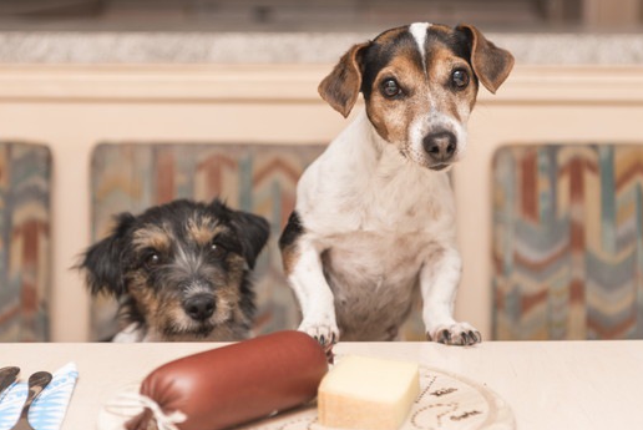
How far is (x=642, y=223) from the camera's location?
1.83 m

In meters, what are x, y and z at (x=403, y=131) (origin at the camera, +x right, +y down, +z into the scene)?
(0.10, -0.10, 1.10)

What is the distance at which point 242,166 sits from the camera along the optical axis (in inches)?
72.0

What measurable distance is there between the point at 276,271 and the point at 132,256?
393 mm

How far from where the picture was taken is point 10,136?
192cm

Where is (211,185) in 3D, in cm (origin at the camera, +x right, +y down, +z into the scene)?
(-22, -6, 182)

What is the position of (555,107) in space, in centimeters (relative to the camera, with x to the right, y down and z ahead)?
(48, -22, 190)

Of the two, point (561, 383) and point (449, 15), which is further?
point (449, 15)

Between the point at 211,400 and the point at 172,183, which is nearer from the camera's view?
the point at 211,400

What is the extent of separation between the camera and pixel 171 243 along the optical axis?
1445 millimetres

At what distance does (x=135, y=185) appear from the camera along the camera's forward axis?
1822 millimetres

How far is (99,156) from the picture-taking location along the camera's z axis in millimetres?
1826

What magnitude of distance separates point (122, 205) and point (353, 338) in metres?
0.63

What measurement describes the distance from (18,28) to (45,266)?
55 cm

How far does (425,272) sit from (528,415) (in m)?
0.42

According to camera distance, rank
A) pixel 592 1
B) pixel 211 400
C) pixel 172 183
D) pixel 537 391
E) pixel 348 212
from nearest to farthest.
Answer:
pixel 211 400
pixel 537 391
pixel 348 212
pixel 172 183
pixel 592 1

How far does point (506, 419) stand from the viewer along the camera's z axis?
2.92ft

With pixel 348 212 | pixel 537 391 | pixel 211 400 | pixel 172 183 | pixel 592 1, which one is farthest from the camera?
pixel 592 1

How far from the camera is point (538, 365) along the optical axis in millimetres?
1117

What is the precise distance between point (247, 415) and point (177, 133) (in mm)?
1147

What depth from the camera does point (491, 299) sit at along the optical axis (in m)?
1.86

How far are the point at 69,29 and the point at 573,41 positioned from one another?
107cm

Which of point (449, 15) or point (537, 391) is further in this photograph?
point (449, 15)
